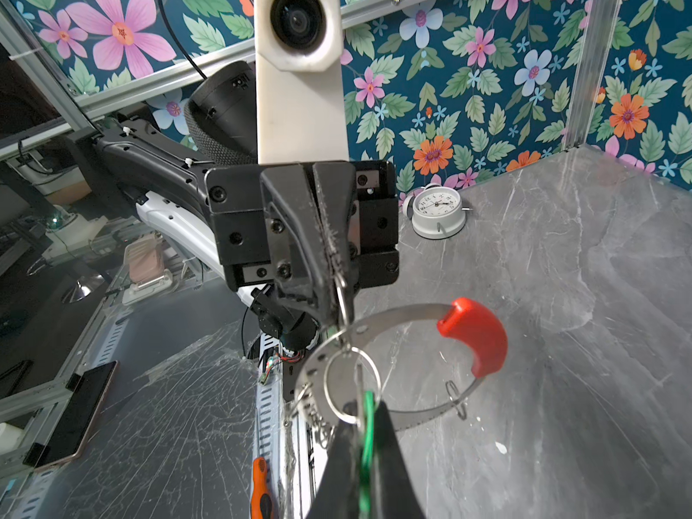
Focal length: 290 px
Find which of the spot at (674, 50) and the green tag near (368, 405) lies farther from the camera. the spot at (674, 50)
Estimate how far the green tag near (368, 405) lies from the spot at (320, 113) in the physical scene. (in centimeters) around 12.8 cm
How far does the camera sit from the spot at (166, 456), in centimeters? around 46.1 cm
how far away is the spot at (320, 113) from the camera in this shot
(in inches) around 5.8 in
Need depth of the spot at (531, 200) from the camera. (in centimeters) around 60.7 cm
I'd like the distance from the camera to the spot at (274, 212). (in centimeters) around 13.6 cm
